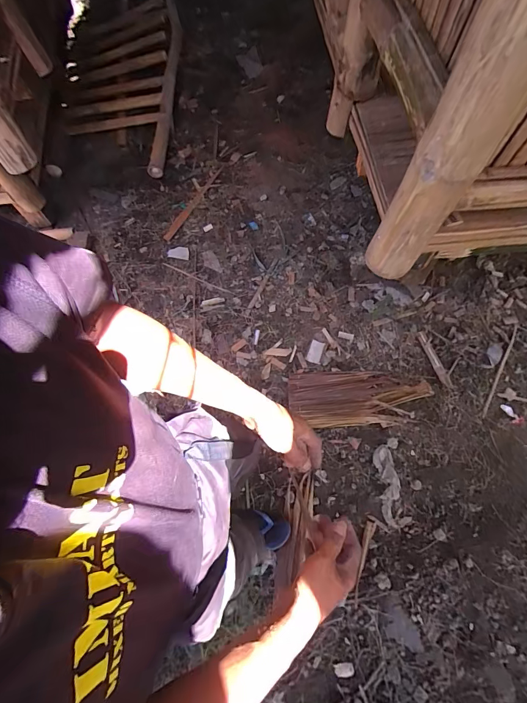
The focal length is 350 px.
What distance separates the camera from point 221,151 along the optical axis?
1.976m

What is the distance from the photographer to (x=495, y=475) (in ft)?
4.272

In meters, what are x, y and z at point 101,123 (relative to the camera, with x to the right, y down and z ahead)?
(-0.959, -1.356, 2.069)

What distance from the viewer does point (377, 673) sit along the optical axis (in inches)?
44.85

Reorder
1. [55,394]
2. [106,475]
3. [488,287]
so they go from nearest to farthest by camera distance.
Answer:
[55,394] → [106,475] → [488,287]

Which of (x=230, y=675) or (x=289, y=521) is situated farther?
(x=289, y=521)

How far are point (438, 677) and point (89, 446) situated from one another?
1463 millimetres

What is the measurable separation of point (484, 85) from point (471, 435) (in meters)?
1.250

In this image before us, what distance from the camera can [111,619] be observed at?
0.810ft

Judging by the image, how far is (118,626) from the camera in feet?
0.837

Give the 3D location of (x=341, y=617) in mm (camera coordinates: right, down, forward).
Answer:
(256, 874, 1189)

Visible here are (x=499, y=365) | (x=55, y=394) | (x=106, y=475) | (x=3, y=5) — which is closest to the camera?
(x=55, y=394)

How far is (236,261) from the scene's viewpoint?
67.89 inches

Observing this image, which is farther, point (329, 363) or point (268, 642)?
point (329, 363)

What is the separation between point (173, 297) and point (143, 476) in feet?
4.731

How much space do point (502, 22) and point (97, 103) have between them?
250.2cm

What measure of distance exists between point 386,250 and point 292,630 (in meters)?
0.658

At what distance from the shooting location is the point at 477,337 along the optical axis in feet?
5.049

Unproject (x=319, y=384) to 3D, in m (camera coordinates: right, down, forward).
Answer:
(0.230, 0.132, 1.465)

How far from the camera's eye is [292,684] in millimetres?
1141

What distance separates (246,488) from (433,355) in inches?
37.55

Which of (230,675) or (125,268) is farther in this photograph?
(125,268)

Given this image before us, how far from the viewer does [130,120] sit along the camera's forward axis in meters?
2.042
